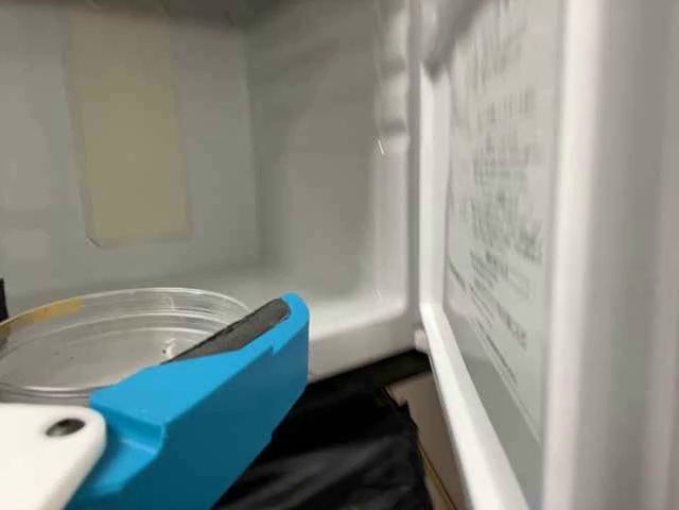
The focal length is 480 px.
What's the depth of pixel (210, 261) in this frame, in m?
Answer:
It's roughly 0.535 m from the lens.
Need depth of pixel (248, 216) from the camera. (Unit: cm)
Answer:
Pixel (248, 216) sits about 55.6 cm away.
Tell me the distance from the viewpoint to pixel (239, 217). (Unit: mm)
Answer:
Roughly 550 mm from the viewpoint.
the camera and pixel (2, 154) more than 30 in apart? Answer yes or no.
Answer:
No.
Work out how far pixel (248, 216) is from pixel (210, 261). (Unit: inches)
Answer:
My estimate is 2.7 in.
